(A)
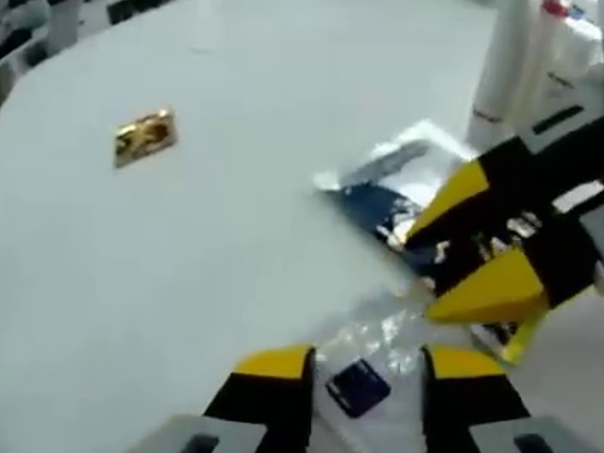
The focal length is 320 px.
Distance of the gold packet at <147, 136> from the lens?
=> about 26.7 cm
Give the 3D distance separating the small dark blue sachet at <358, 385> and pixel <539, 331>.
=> about 10.1 cm
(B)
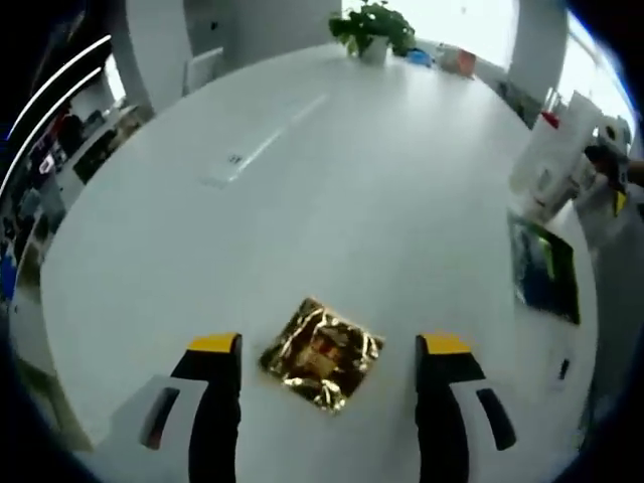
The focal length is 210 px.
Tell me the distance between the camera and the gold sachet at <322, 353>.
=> about 12.9 cm
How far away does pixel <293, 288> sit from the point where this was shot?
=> about 15.5 cm
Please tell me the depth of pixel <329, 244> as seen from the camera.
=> about 17.5 cm
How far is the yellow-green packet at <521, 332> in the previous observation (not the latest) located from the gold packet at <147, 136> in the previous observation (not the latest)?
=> about 32.2 cm
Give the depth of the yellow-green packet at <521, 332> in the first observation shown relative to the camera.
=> about 13.1 cm
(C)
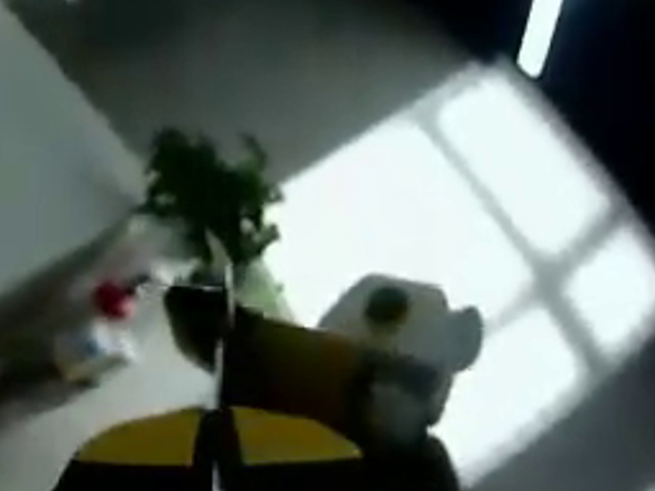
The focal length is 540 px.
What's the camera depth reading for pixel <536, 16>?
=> about 222.8 cm
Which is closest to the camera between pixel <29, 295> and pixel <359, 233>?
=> pixel <29, 295>
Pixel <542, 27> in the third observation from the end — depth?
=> about 14.4 cm
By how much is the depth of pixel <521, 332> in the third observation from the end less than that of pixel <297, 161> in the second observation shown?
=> 10.6 cm
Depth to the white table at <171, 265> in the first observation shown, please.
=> about 18.0 cm
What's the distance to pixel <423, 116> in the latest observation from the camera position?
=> about 289.5 cm
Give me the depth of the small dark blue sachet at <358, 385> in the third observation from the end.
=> about 13.0 cm
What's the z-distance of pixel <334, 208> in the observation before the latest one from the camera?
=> about 19.5 cm
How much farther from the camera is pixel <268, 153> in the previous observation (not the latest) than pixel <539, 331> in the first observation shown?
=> 11.9 cm
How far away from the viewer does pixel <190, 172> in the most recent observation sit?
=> about 113.3 cm
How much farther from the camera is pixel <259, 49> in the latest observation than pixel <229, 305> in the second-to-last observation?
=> 290.0 cm
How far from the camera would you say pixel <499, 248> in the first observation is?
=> about 16.2 cm
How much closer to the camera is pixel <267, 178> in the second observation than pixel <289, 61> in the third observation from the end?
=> 12.6 cm
